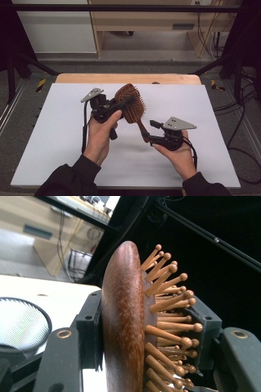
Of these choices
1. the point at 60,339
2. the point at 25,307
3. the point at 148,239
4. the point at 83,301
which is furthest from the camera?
the point at 148,239

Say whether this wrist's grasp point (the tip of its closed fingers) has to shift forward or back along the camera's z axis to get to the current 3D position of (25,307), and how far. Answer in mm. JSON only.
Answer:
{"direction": "forward", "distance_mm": 121}

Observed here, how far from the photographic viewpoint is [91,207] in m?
1.418

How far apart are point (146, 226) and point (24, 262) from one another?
1.126 m

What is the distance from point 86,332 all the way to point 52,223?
4.868ft

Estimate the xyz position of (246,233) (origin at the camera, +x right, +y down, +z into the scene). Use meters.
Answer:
(0.643, -0.332, 1.002)

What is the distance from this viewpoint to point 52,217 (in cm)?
129.6

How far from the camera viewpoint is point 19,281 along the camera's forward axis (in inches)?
17.17

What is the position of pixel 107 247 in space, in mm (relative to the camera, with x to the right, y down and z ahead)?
(-181, -370, 1415)

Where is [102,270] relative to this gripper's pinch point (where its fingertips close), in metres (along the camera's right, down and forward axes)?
(-0.242, -0.202, 1.363)

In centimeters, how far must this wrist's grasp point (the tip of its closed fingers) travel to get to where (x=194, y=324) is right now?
4.0

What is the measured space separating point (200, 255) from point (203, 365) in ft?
3.901

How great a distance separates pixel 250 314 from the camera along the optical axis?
0.993m

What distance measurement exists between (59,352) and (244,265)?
3.814ft

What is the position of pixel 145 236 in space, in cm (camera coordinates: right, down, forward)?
(12.1, -46.6, 144.0)

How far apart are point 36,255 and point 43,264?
0.151 m

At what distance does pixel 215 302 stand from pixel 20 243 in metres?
1.876

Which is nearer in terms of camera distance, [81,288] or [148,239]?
[81,288]

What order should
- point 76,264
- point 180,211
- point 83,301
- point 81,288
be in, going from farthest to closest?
1. point 76,264
2. point 180,211
3. point 81,288
4. point 83,301

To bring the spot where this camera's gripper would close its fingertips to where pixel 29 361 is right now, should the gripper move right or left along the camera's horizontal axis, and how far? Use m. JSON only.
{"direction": "left", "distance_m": 0.043}

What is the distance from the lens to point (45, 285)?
48.2cm

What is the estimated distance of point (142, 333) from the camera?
69mm

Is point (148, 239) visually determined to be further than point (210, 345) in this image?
Yes

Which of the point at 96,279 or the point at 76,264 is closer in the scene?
the point at 96,279

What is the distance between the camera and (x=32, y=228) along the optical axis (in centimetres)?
127.8

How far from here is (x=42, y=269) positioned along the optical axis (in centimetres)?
165.1

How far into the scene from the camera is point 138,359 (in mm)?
68
